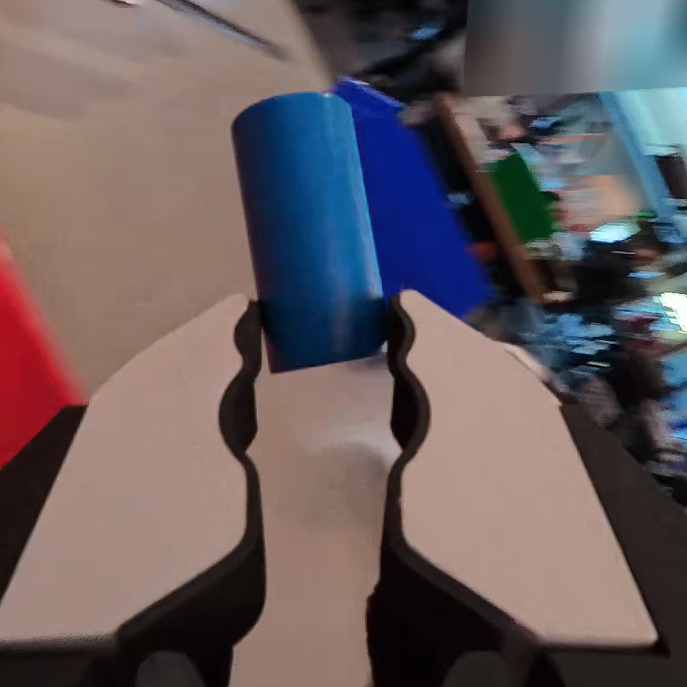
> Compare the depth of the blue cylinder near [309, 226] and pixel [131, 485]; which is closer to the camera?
pixel [131, 485]
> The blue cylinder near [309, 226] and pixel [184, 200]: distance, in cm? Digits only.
35.5
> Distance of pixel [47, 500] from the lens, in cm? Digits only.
7.6
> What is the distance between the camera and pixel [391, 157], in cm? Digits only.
80.2
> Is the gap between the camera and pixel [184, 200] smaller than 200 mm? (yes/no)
No
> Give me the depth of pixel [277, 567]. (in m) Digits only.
0.373
